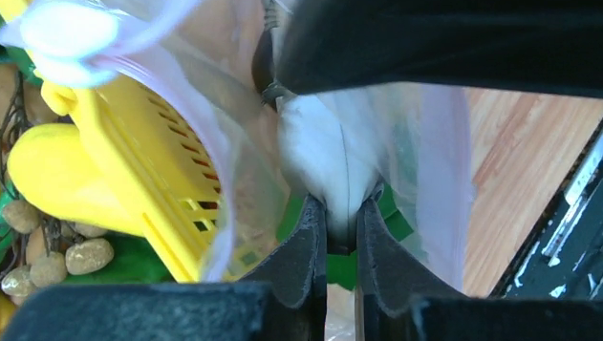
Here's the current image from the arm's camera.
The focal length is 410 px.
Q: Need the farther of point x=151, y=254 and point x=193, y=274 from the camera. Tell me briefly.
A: point x=151, y=254
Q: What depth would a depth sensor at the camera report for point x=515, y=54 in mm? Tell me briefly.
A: 74 millimetres or so.
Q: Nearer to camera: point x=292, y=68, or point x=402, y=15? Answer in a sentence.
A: Point x=402, y=15 sits closer.
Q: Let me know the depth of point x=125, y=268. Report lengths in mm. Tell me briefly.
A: Looks like 303 millimetres.
